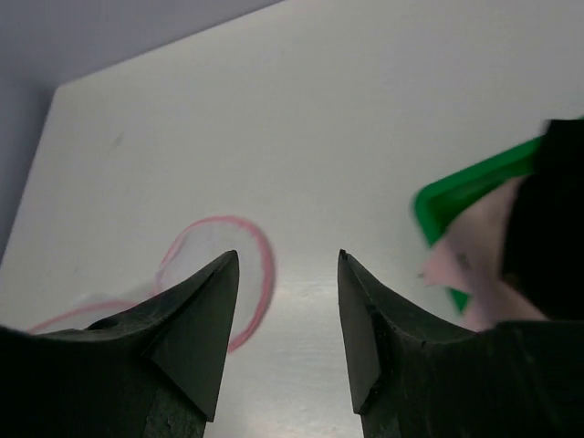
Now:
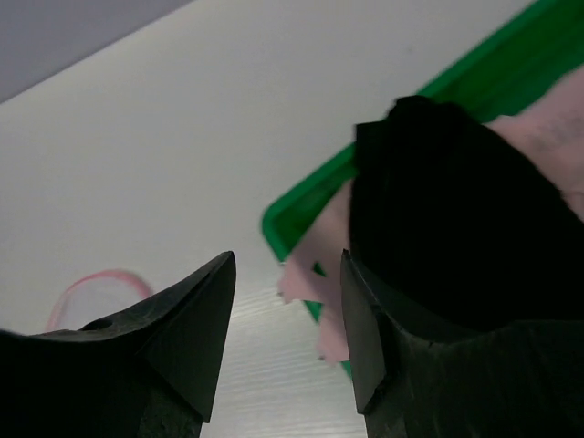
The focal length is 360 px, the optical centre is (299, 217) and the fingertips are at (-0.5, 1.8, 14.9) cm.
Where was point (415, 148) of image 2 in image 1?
out of view
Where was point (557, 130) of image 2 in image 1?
out of view
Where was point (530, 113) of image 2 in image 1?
out of view
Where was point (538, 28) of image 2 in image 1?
out of view
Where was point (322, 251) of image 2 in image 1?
[468, 244]
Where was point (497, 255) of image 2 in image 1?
out of view
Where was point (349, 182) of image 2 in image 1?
[516, 179]
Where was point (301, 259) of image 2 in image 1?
[451, 246]
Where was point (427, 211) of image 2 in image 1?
out of view
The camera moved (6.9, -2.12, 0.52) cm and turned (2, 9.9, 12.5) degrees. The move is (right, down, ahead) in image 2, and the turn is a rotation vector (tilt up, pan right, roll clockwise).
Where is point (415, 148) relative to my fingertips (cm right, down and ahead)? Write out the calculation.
In image 1: out of view, so can't triangulate
Depth ~ 25.9 cm
Right of the camera = (x - centre x) * depth / focal length = (415 - 299) * 25.9 / 360 = 8.3 cm
Down from the camera = (y - centre y) * depth / focal length = (148 - 217) * 25.9 / 360 = -5.0 cm
From the fingertips = (right, down, depth) - fingertips = (8.3, -5.0, 25.9) - (-0.5, 1.8, 14.9) = (8.8, -6.8, 11.0) cm
If I closed now, would that point be between the fingertips? no
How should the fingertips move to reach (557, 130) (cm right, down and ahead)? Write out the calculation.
In image 1: out of view, so can't triangulate
Depth ~ 25.0 cm
Right of the camera ~ 18.2 cm
Down from the camera ~ -6.1 cm
From the fingertips = (right, down, depth) - fingertips = (18.2, -6.1, 25.0) - (-0.5, 1.8, 14.9) = (18.7, -7.9, 10.1) cm
If I closed now, would that point be between the fingertips? no
